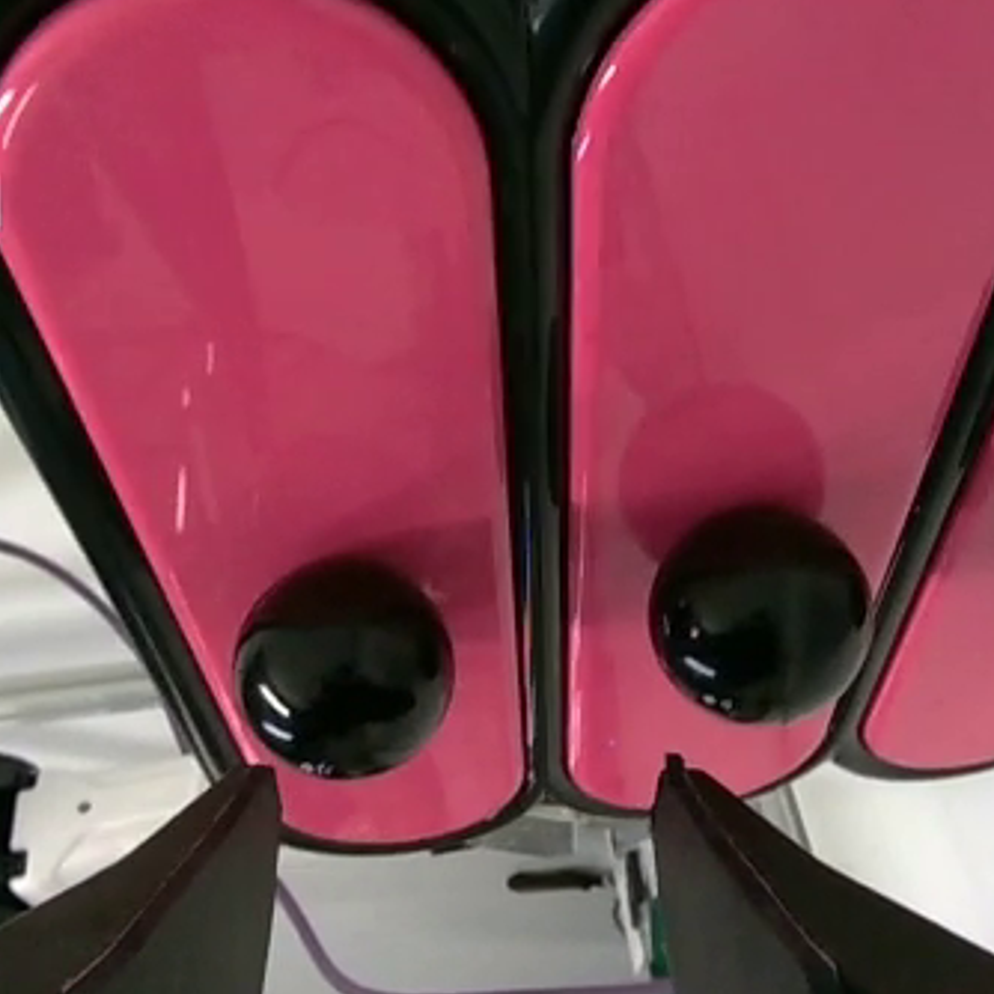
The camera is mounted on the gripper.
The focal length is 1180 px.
Query: Estimate the straight-line distance from the gripper tips to the round black knobs.
Result: Roughly 2.3 centimeters.
Query: Is the gap between the fingertips and the magenta-pink drawer fronts smaller than 8 centimeters? Write 1 for yes and 0 for no.
Result: 1
